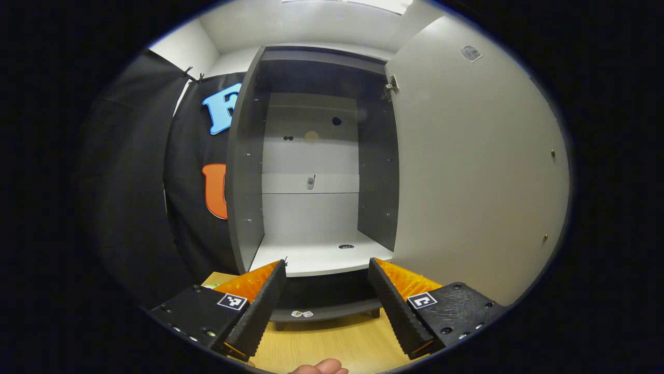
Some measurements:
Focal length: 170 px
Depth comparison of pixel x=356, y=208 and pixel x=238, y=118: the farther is pixel x=356, y=208.
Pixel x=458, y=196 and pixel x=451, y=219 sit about 1.7 inches from each other.
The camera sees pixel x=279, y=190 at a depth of 20.1 inches.
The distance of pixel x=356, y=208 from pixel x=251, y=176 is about 14.6 inches.
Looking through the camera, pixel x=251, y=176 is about 13.8 inches away.
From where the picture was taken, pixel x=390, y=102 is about 13.6 inches away.
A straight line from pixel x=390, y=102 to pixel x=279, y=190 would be 17.2 inches long.
